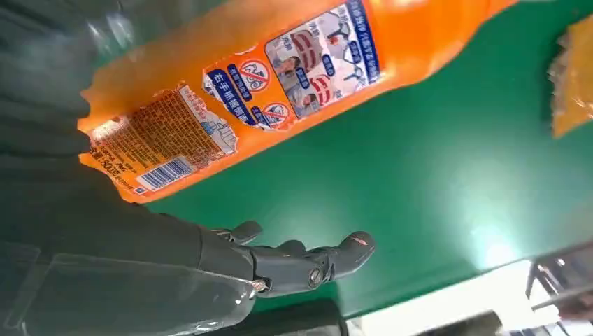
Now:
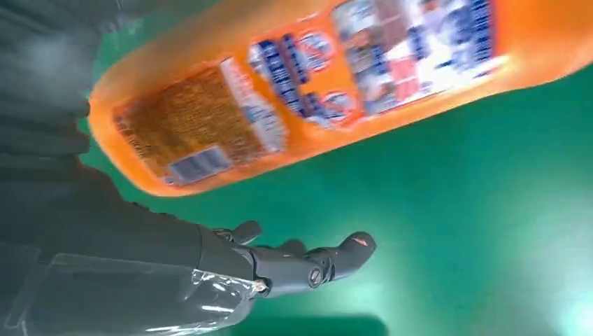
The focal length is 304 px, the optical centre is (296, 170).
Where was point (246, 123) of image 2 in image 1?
[205, 135]
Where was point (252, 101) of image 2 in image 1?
[208, 118]
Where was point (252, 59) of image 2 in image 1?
[206, 85]
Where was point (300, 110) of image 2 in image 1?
[247, 120]
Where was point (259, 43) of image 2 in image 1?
[210, 73]
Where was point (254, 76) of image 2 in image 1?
[207, 98]
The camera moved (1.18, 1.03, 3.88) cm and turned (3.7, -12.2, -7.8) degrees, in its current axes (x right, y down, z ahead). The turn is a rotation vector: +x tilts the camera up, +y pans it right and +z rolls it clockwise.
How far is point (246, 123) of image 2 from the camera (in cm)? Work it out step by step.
Same point in image 1: (205, 135)
Lens distortion: small
With the camera's turn undone = (205, 135) rotated by (-3.7, 12.2, 7.8) degrees = (276, 149)
Shift in x = 276 − 246 = 30 px
Pixels from centre = 276 − 296 = -20 px
Depth = (focal length × move right − pixels from centre × move ahead) / shift = (304 × 1.18 − (-20) × 3.88) / 30 = (358.72 − (-77.6)) / 30 = 436.32 / 30 = 14.5 cm
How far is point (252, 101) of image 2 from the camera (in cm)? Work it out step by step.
Same point in image 1: (208, 118)
Lens distortion: small
With the camera's turn undone = (208, 118) rotated by (-3.7, 12.2, 7.8) degrees = (281, 133)
Shift in y = 133 − 101 = 32 px
Pixels from centre = 133 − 170 = -37 px
Depth = (focal length × move down − pixels from centre × move ahead) / shift = (304 × 1.03 − (-37) × 3.88) / 32 = (313.12 − (-143.56)) / 32 = 456.68 / 32 = 14.3 cm
